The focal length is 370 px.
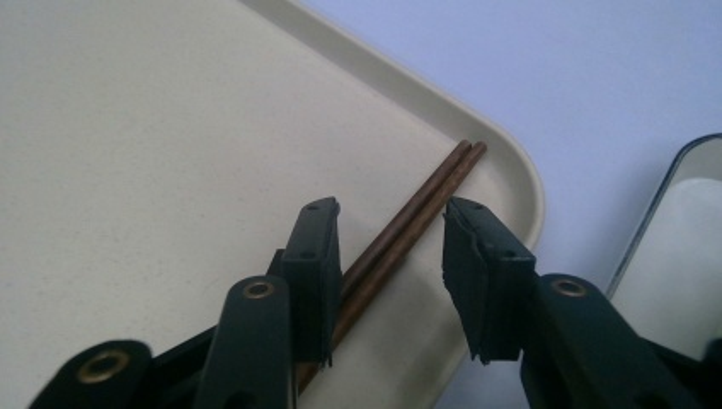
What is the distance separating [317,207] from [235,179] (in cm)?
5.5

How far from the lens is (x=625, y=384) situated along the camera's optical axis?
0.154 ft

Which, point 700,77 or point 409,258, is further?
point 700,77

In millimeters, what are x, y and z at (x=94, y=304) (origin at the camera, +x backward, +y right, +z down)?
(-111, -80, 30)

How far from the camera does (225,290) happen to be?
115mm

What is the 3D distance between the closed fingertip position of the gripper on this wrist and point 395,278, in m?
0.02

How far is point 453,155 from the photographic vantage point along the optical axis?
134 mm

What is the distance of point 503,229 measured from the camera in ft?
0.26

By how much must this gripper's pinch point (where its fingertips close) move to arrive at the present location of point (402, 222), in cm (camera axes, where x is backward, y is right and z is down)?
(-1.0, 0.5, -0.1)

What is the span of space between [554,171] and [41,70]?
21.0 cm

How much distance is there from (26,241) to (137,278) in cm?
4.0

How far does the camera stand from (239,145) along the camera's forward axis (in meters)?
0.14

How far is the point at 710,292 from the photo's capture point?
12.5 cm

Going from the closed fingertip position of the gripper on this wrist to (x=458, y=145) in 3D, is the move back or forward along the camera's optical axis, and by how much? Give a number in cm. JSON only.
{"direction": "forward", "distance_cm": 2.5}

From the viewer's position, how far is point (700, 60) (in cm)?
17.6

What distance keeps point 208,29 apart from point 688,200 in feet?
0.69

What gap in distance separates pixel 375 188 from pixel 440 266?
35 mm

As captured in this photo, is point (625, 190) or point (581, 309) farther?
point (625, 190)

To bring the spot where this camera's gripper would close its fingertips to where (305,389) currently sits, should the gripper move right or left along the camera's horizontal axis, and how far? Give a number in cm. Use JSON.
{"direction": "left", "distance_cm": 2.4}

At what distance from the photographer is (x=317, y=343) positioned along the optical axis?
0.07 metres

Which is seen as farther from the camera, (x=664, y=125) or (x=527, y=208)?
(x=664, y=125)

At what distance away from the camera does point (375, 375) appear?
10.6 centimetres

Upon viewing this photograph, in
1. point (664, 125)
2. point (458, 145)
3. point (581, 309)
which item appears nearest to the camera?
point (581, 309)

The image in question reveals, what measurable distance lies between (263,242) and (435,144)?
0.07m

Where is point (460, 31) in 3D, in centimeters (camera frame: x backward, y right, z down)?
(-17.7, 4.8, -8.3)

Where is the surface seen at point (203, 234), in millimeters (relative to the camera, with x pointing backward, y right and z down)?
(-122, -52, 10)

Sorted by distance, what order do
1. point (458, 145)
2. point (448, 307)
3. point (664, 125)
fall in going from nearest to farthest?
point (448, 307) → point (458, 145) → point (664, 125)
